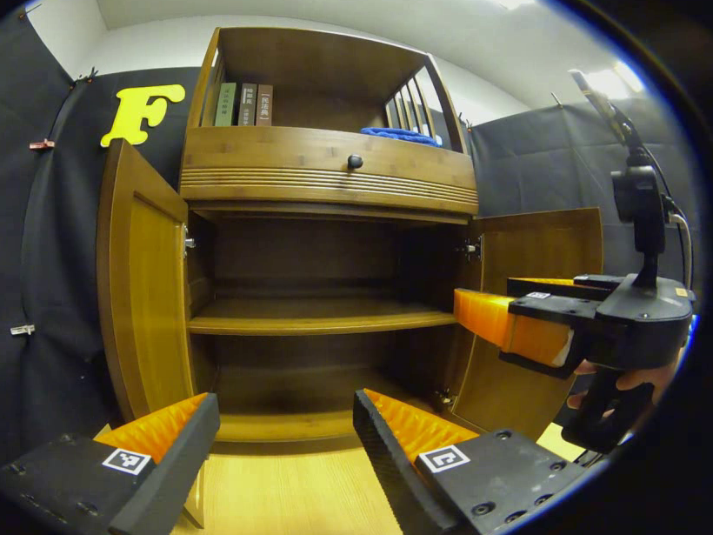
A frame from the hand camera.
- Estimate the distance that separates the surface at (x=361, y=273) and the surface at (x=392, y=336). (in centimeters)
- 27.1 cm
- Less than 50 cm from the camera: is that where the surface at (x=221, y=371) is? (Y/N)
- N
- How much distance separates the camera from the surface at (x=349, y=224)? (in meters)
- 0.879 m
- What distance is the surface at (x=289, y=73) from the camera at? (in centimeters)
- 65.3 cm
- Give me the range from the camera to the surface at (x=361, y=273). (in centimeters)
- 89.2 cm
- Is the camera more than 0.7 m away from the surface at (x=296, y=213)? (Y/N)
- N
